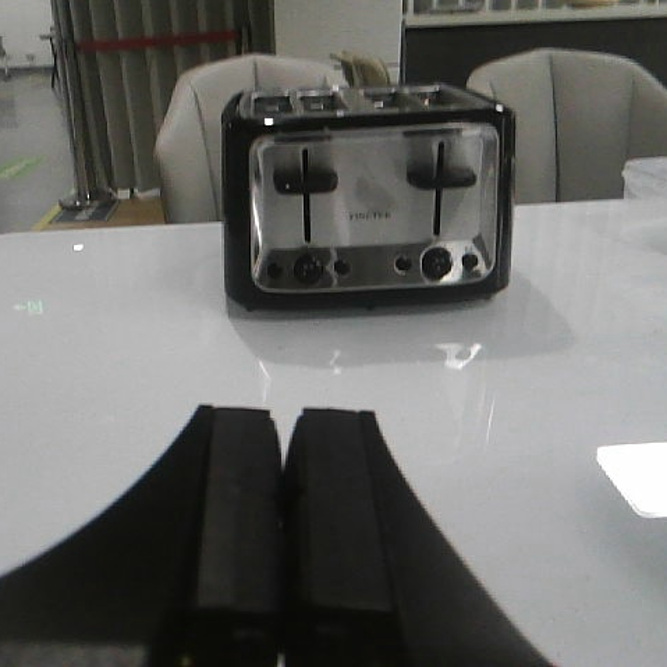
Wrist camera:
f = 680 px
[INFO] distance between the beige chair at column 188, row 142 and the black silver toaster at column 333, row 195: 86 centimetres.
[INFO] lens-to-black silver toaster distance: 59 centimetres.
